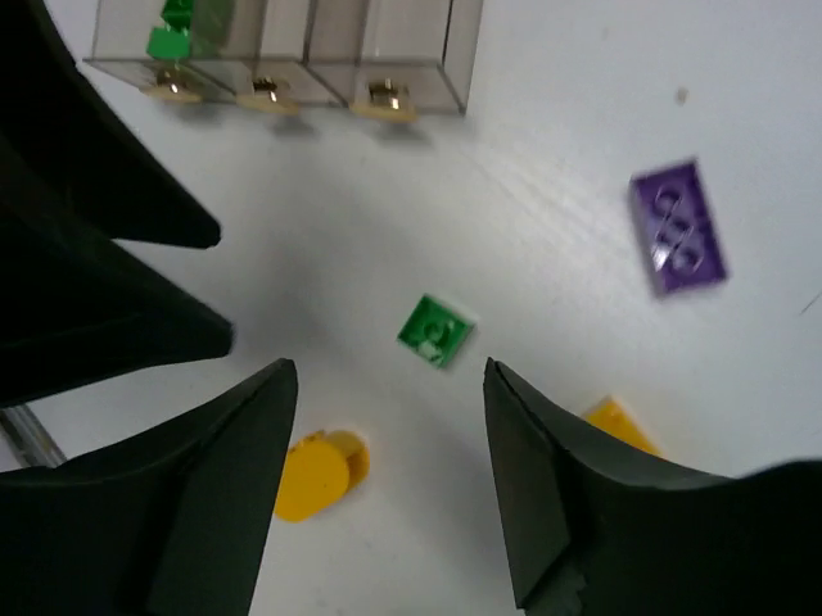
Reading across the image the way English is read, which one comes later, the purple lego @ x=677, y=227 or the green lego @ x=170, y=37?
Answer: the purple lego
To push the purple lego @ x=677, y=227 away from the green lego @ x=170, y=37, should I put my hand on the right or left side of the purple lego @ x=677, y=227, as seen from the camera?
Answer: left
